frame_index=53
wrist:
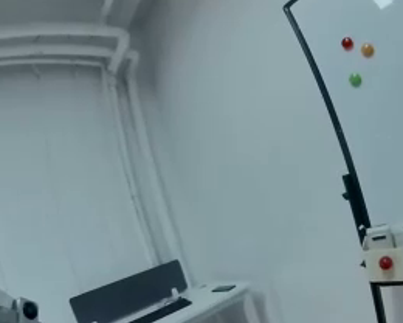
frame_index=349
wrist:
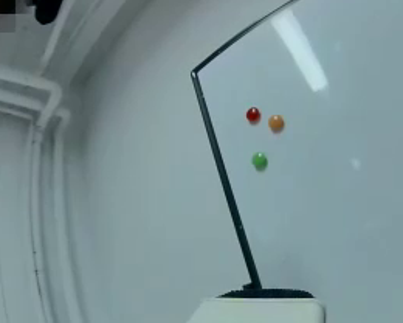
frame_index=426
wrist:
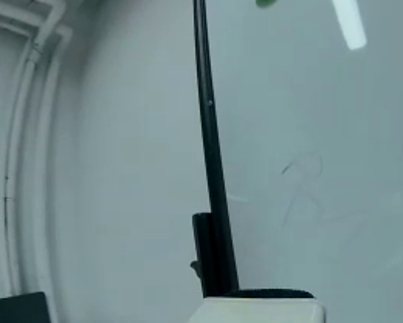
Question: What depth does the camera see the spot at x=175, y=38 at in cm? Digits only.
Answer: 106

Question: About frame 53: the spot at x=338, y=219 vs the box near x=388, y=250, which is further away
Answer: spot at x=338, y=219

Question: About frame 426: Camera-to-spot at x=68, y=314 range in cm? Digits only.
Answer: 119

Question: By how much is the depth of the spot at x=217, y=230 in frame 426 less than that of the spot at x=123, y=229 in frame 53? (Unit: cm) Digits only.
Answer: 146

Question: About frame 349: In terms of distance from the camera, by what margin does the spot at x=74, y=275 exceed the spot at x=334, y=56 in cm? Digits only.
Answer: 108

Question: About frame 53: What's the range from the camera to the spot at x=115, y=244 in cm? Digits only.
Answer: 160

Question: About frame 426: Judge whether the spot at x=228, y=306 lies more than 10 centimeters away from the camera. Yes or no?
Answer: no

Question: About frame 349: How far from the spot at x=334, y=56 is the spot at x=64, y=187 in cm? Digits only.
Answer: 198

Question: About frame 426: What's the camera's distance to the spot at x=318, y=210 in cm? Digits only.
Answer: 15

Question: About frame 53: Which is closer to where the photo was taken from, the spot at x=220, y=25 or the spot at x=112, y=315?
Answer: spot at x=112, y=315

